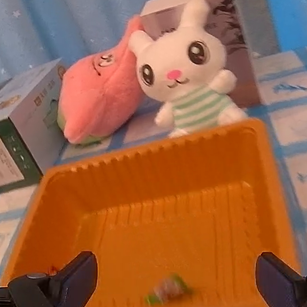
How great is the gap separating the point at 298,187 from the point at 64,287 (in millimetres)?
320

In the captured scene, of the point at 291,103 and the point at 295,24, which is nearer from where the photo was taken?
the point at 291,103

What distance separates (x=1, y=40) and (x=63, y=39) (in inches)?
7.04

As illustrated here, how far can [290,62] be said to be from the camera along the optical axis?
61.1 cm

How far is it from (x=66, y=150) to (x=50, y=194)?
0.223m

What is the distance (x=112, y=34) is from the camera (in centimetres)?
79.7

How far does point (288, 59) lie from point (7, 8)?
66.2cm

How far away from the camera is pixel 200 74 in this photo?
43.4 centimetres

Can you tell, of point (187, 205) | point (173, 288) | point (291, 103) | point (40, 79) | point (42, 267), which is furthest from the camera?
point (40, 79)

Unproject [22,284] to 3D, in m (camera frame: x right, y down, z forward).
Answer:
(-0.035, 0.034, 0.087)

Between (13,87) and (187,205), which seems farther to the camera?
(13,87)

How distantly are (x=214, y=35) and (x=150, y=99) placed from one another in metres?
0.222

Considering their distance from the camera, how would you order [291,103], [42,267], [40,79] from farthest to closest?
[40,79] > [291,103] > [42,267]

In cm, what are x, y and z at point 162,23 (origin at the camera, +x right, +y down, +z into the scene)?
(1.1, -18.4, 48.4)

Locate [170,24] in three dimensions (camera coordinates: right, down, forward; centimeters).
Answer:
(2.2, -18.1, 48.2)

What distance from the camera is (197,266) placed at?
0.331 metres

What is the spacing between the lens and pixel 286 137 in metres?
0.438

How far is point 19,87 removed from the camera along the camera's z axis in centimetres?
64.7

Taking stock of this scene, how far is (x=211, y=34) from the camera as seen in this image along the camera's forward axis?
47.7 cm

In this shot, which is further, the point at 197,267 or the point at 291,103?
the point at 291,103

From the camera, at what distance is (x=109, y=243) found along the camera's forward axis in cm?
39.7

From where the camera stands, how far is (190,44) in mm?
427

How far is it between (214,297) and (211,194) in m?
0.130
